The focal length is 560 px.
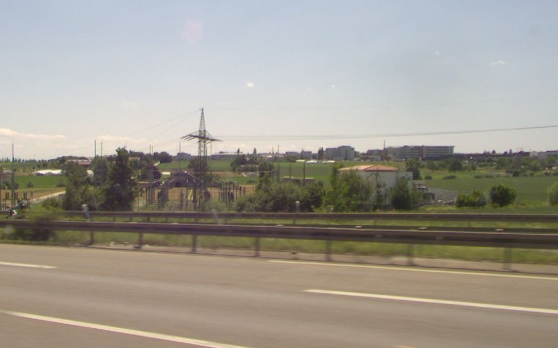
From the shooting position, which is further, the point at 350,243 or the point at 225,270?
the point at 350,243

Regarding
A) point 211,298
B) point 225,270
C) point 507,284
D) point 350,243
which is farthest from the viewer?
point 350,243

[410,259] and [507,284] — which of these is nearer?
[507,284]

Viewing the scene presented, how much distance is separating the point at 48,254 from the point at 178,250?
3.74m

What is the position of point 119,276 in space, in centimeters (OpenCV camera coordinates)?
(-309, 192, 1044)

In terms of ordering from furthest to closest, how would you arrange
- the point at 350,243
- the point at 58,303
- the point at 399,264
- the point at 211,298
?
the point at 350,243 → the point at 399,264 → the point at 211,298 → the point at 58,303

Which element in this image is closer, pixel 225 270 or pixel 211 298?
pixel 211 298

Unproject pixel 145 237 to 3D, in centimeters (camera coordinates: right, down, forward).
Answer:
(-450, 206, 1823)

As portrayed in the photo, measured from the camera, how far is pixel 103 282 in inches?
384

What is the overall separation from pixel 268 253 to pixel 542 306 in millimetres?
8462

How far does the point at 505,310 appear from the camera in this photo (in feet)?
26.8

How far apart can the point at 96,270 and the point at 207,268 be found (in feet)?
7.94

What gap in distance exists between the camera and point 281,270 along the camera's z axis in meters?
11.9

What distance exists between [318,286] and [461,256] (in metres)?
6.87

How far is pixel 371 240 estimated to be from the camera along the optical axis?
14.0 m

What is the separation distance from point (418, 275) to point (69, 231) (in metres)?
12.1

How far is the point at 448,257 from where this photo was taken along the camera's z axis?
15.4 meters

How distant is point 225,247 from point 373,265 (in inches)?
206

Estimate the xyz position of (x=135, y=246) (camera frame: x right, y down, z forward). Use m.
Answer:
(-4.48, 2.17, 16.88)

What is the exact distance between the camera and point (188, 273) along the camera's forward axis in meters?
11.1

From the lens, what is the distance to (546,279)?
38.6 feet

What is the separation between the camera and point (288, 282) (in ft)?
33.8

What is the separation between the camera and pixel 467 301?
29.3 feet
